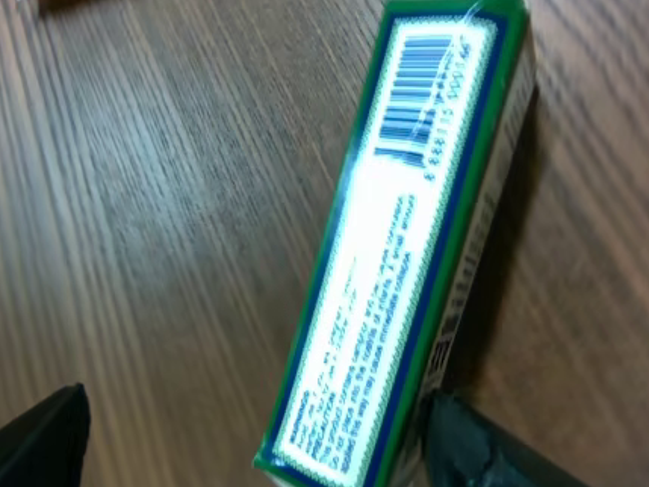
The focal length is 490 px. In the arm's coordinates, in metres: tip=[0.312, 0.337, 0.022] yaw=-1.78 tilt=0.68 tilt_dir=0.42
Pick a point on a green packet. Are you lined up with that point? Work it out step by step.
Green packet: at (450, 83)
Spot straight below the gripper: (254, 411)
Error right in the picture ≈ 0.038 m
Error up in the picture ≈ 0.058 m
Picture right, in the arm's axes = (cos(yaw), sin(yaw)) = (cos(-1.78), sin(-1.78)) = (-0.208, -0.978)
Picture up, in the arm's axes = (-sin(yaw), cos(yaw)) = (0.978, -0.208)
Move = error right × picture right + error up × picture up = 0.038 × (-0.208, -0.978) + 0.058 × (0.978, -0.208) = (0.049, -0.049) m
New position = tip + move = (0.312, 0.337) + (0.049, -0.049) = (0.361, 0.288) m
Length of the move = √(0.049² + (-0.049)²) = 0.069 m
Lined up (within 0.02 m)? 0.069 ≥ 0.02, so no
